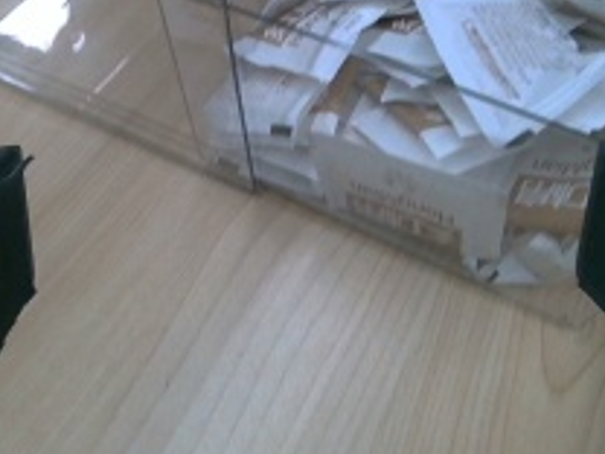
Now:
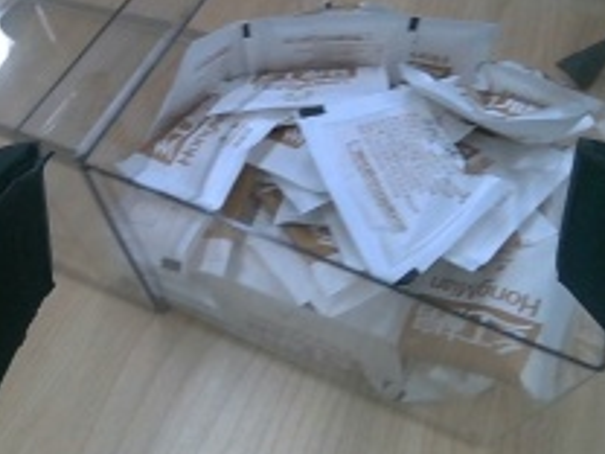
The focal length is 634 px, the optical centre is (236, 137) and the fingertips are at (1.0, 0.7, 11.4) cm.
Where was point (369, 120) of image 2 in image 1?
[483, 4]
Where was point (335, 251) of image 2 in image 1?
[444, 123]
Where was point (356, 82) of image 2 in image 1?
out of view
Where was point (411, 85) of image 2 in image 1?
out of view
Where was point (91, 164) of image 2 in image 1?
[231, 0]
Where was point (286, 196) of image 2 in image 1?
[393, 77]
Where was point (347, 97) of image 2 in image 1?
out of view
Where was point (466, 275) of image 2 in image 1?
[575, 147]
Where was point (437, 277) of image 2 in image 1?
[539, 160]
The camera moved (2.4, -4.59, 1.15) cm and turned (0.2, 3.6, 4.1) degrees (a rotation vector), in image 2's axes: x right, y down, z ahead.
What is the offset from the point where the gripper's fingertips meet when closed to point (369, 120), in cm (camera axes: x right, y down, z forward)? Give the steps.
In image 1: (483, 4)
Lens distortion: small
With the camera's turn undone = (483, 4) rotated by (-0.2, -3.6, -4.1) degrees = (428, -6)
Shift in y = -6 - 120 = -126 px
Pixels from centre = -6 - 137 = -143 px
Depth = (focal length · move down - pixels from centre · move ahead) / shift = (634 · (-4.59) - (-143) · 1.15) / (-126) = (-2910.06 - (-164.45)) / (-126) = -2745.61 / (-126) = 21.8 cm
Right of the camera = (x - centre x) · depth / focal length = (369 - 236) · 21.8 / 634 = 4.6 cm
Down from the camera = (y - centre y) · depth / focal length = (120 - 137) · 21.8 / 634 = -0.6 cm
Offset = (right, down, depth) - fingertips = (4.6, -0.6, 21.8) - (1.0, 0.7, 11.4) = (3.6, -1.3, 10.4) cm
Between the fingers? no
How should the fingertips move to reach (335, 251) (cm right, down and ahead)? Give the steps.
In image 1: (444, 123)
Lens distortion: small
With the camera's turn undone = (444, 123) rotated by (-0.2, -3.6, -4.1) degrees = (399, 112)
Shift in y = 112 - 251 = -139 px
Pixels from centre = 112 - 137 = -25 px
Depth = (focal length · move down - pixels from centre · move ahead) / shift = (634 · (-4.59) - (-25) · 1.15) / (-139) = (-2910.06 - (-28.75)) / (-139) = -2881.31 / (-139) = 20.7 cm
Right of the camera = (x - centre x) · depth / focal length = (335 - 236) · 20.7 / 634 = 3.2 cm
Down from the camera = (y - centre y) · depth / focal length = (251 - 137) · 20.7 / 634 = 3.7 cm
Offset = (right, down, depth) - fingertips = (3.2, 3.7, 20.7) - (1.0, 0.7, 11.4) = (2.2, 3.0, 9.3) cm
Between the fingers? no
